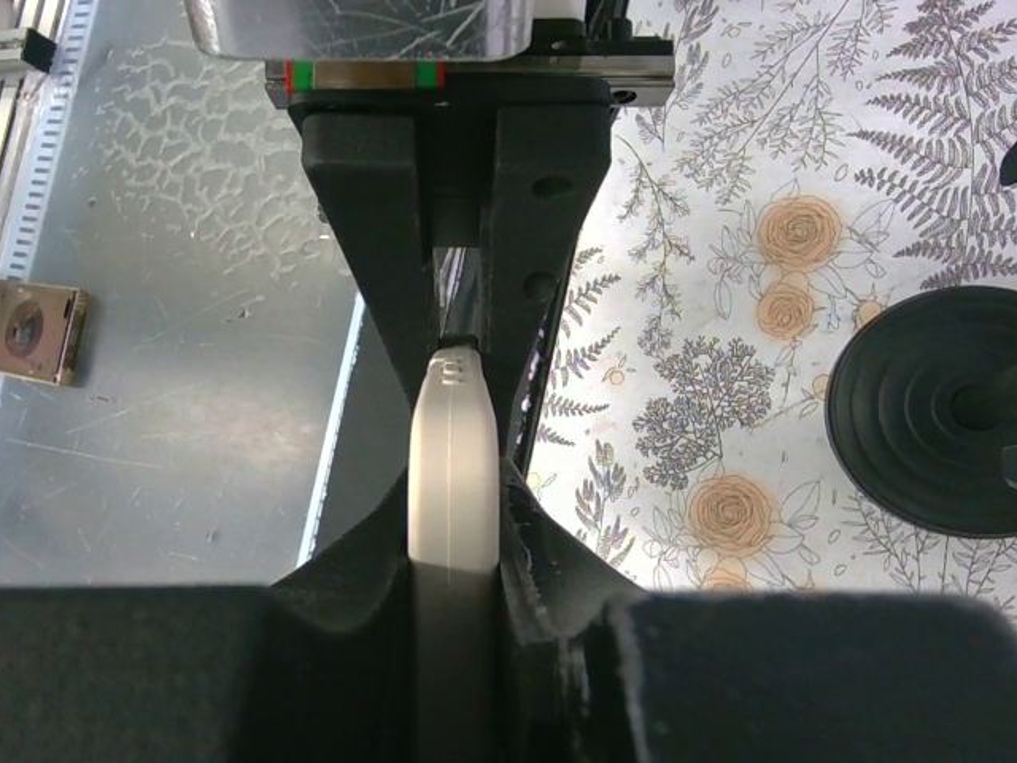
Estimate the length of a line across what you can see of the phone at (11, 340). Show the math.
Actual span ≈ 7.5 cm
Endpoints: (4, 372), (24, 284)
Apparent span = √((24 - 4)² + (372 - 284)²) = 90 px
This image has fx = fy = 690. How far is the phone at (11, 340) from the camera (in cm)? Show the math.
Distance from the camera = focal length × actual span / apparent span = 690 × 7.5 / 90 = 57.5 cm
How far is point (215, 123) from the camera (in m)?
0.518
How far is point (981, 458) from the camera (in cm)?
29.1
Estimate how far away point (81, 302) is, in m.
0.540
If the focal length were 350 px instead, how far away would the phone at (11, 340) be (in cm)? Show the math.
Distance from the camera = focal length × actual span / apparent span = 350 × 7.5 / 90 = 29.2 cm
